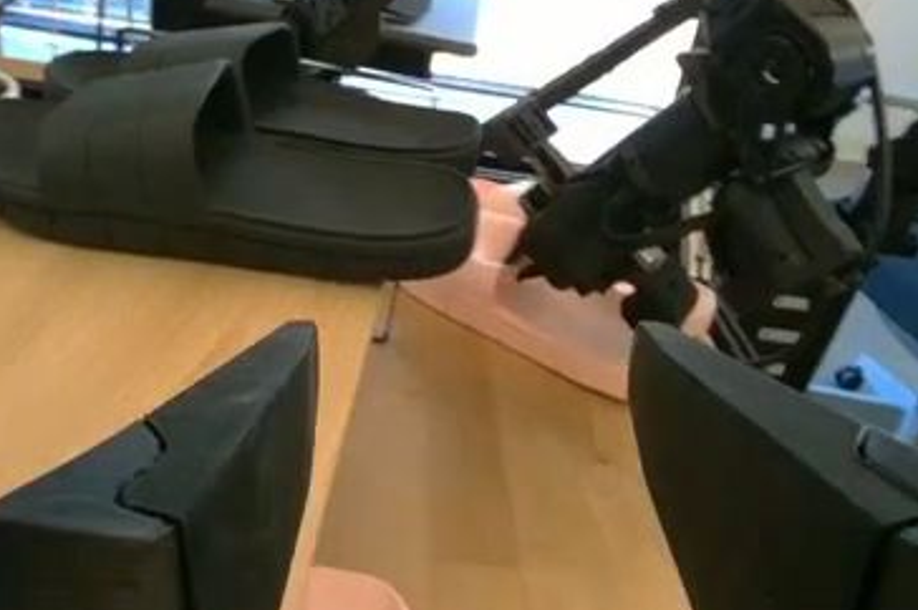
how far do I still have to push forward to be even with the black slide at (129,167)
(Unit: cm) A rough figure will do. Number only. 22
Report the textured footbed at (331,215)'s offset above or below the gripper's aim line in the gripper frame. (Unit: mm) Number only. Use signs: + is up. -61
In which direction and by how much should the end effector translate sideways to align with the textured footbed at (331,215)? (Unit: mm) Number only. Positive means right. -42
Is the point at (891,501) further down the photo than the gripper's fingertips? Yes
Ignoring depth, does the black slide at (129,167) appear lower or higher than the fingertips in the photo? Higher
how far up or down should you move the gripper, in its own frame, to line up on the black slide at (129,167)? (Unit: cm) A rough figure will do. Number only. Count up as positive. -4
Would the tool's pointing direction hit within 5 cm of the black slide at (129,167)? No
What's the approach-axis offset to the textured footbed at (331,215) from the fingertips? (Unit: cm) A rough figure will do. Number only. 24
